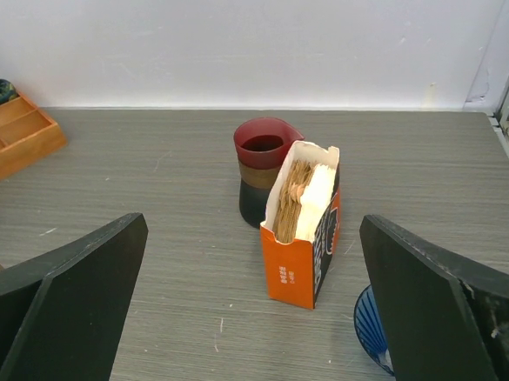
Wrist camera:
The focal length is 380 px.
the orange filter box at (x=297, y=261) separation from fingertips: 22.0 centimetres
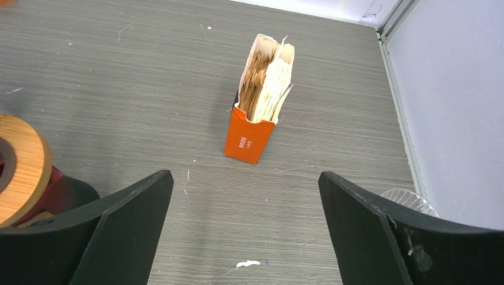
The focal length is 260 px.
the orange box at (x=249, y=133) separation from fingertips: 17.6 centimetres
